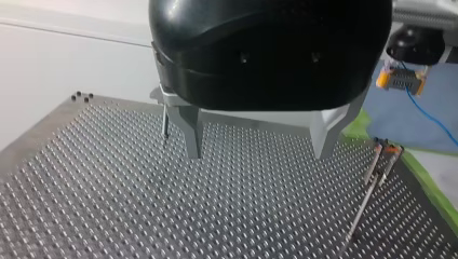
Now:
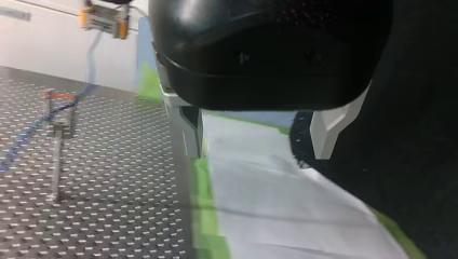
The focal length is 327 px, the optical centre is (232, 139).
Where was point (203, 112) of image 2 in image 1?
[409, 149]
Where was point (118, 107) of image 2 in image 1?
[338, 148]
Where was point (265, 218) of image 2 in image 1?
out of view
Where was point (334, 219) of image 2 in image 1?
out of view
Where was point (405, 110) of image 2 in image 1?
out of view
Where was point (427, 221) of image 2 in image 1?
out of view
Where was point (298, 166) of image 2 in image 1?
out of view
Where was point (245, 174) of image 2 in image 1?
out of view
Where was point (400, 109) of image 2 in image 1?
out of view
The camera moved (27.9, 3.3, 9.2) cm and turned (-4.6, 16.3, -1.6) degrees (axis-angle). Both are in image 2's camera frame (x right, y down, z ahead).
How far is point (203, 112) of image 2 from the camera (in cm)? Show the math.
In image 1: (409, 149)
Lens distortion: small
Without the rotation = (409, 149) rotated by (4.6, -16.3, 1.6) degrees = (302, 126)
Disparity in x = 302 - 203 = 99 px
Pixels from centre = 302 - 232 = 70 px
Depth = (focal length × move right - pixels from centre × move ahead) / disparity = (327 × 27.9 - 70 × 9.2) / 99 = (9123.3 - 644) / 99 = 8479.3 / 99 = 85.6 cm
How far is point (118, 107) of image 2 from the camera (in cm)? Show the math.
In image 1: (338, 148)
Lens distortion: small
Without the rotation = (338, 148) rotated by (4.6, -16.3, 1.6) degrees = (242, 123)
Disparity in x = 242 - 118 = 124 px
Pixels from centre = 242 - 232 = 10 px
Depth = (focal length × move right - pixels from centre × move ahead) / disparity = (327 × 27.9 - 10 × 9.2) / 124 = (9123.3 - 92) / 124 = 9031.3 / 124 = 72.8 cm
